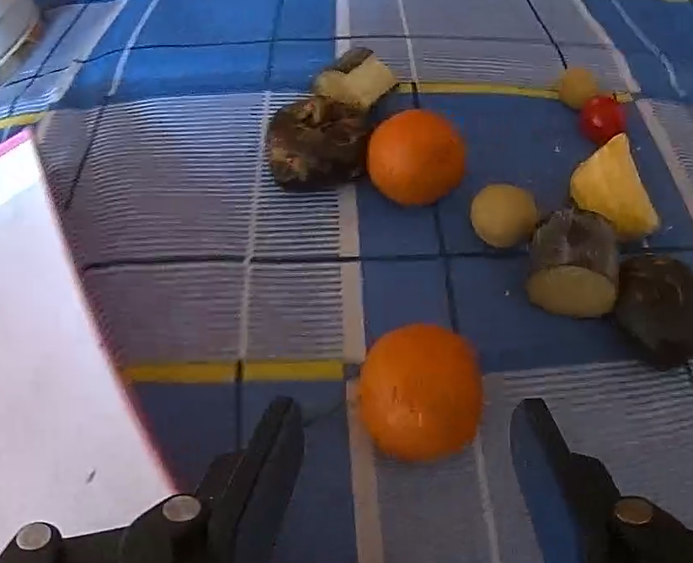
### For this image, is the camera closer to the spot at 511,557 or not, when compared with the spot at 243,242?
Yep.

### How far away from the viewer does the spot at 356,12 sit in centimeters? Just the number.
30.2

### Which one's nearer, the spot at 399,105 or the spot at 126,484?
spot at 126,484

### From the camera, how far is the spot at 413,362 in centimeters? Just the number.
14.3

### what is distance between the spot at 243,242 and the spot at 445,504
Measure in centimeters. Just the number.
12.7

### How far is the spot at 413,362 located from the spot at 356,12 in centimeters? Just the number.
25.2

